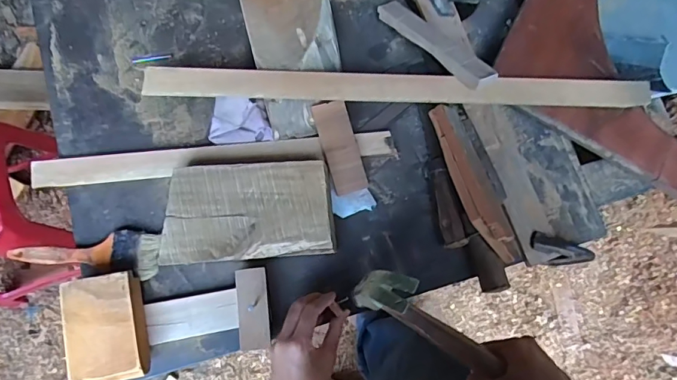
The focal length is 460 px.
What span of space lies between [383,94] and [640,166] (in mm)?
349

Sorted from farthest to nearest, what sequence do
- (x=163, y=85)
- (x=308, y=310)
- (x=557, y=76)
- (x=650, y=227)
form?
(x=650, y=227), (x=557, y=76), (x=163, y=85), (x=308, y=310)

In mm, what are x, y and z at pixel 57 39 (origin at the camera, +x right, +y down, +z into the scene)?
(-364, -195, 599)

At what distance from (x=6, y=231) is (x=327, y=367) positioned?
709mm

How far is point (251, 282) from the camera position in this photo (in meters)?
0.526

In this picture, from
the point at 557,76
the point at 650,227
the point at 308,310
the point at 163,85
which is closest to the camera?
the point at 308,310

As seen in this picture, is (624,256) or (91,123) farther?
(624,256)

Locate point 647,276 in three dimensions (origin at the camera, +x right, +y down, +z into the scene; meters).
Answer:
(0.765, 0.215, 1.146)

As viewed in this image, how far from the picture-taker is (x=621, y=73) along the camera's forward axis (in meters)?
0.642

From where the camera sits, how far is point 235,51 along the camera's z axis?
62.0cm

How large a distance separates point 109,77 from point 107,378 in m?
0.365

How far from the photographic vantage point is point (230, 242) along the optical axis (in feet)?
1.721

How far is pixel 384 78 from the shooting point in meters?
0.577

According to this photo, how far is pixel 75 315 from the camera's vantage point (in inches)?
19.35

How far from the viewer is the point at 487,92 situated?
1.891ft

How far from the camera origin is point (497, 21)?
662 mm

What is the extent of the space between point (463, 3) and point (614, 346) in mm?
979

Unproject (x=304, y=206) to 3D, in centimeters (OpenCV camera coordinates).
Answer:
(-4.0, 1.9, 54.1)

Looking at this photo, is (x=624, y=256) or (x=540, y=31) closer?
(x=540, y=31)

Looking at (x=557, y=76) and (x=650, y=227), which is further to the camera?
(x=650, y=227)

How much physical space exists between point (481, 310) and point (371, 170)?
2.681ft

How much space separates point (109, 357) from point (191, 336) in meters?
0.087

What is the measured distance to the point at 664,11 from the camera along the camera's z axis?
2.224ft
